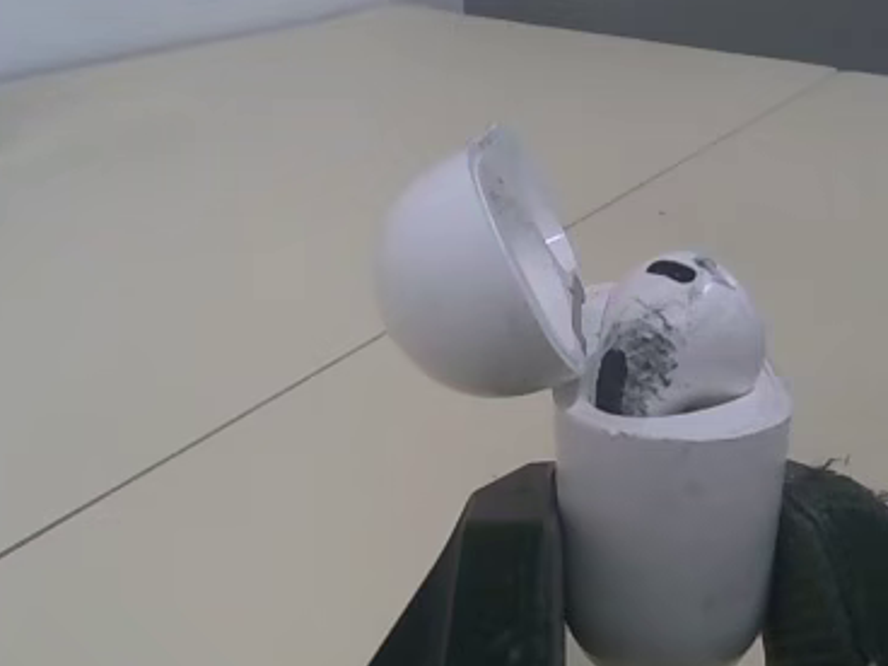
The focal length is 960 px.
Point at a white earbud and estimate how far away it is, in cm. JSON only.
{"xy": [681, 343], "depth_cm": 7.4}
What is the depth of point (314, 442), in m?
0.239
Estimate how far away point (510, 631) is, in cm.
6.6
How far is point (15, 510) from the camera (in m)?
0.213
